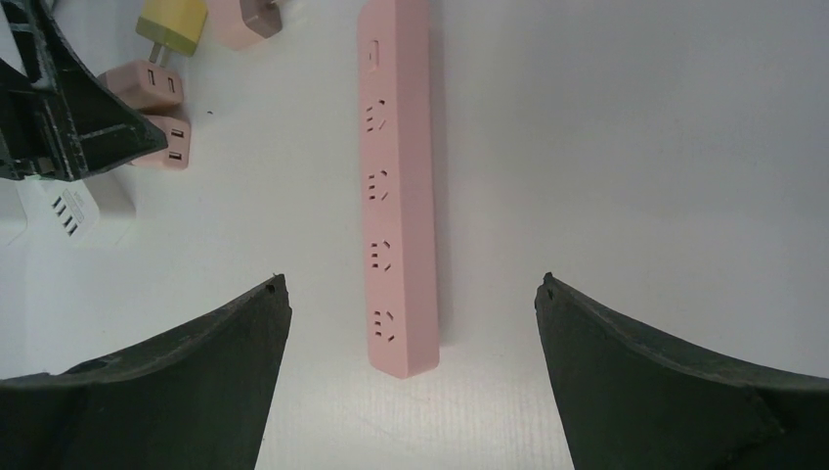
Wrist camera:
Where, right or left, would the yellow plug be in a left-right mirrored copy of the picture? Answer: right
If you push the yellow plug toward the centre of the photo, on which side of it are you, left or right? Answer: left
